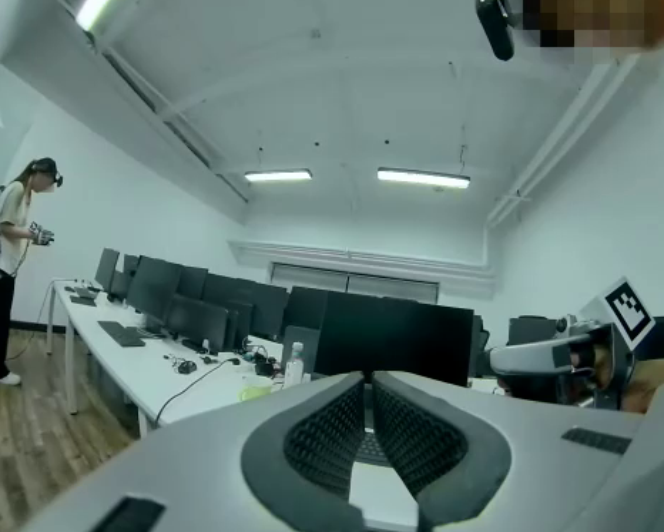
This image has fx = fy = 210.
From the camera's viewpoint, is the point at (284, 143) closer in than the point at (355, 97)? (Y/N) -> N
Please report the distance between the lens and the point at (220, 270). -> About 442 centimetres
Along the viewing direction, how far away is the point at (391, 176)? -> About 256 centimetres
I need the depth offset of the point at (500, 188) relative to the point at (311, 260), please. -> About -138 centimetres
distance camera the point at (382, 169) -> About 255 centimetres
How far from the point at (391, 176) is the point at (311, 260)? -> About 217 centimetres
